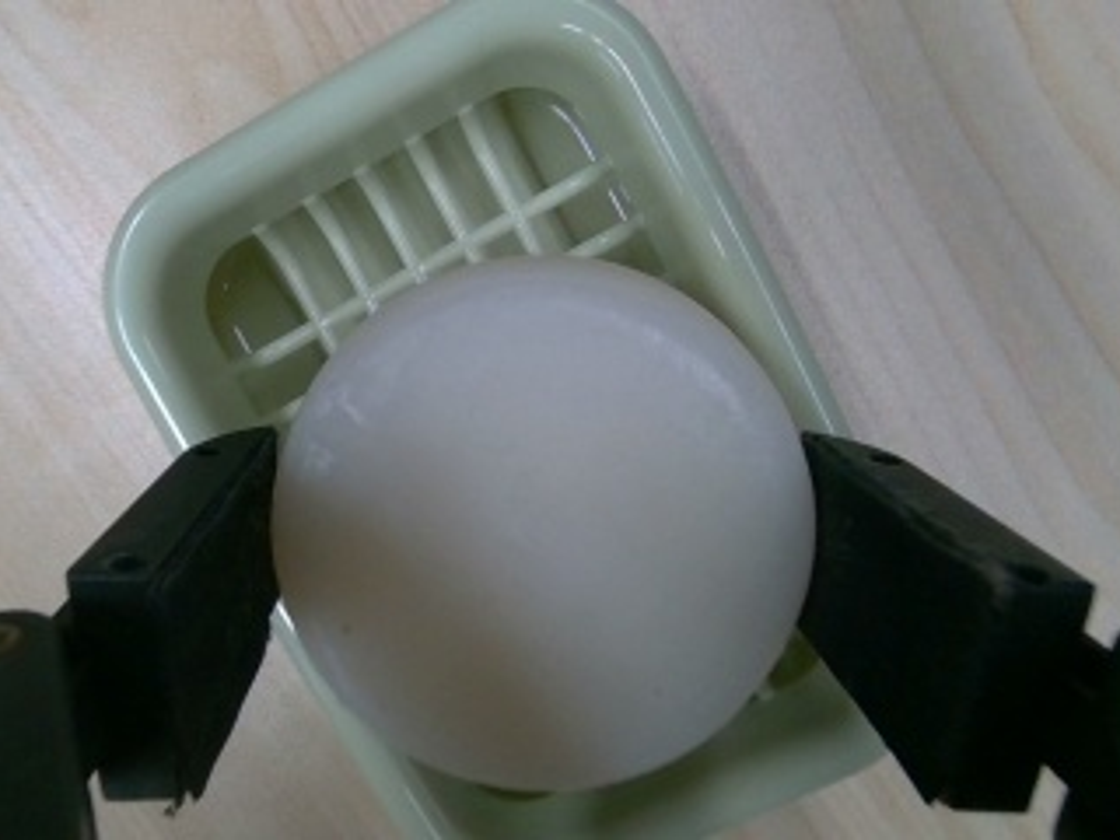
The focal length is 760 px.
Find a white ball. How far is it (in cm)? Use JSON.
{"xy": [544, 498], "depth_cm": 7.6}
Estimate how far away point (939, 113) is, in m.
0.12
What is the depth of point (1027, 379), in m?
0.13
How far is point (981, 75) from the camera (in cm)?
12.3
